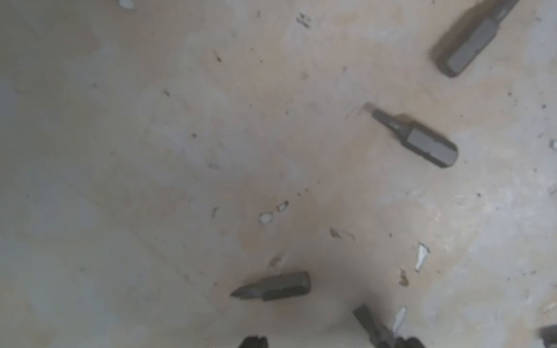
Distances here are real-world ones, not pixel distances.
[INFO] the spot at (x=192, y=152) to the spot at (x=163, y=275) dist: 3.8 cm.
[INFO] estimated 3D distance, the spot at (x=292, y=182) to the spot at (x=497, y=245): 6.2 cm.
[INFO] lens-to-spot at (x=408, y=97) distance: 8.2 cm.
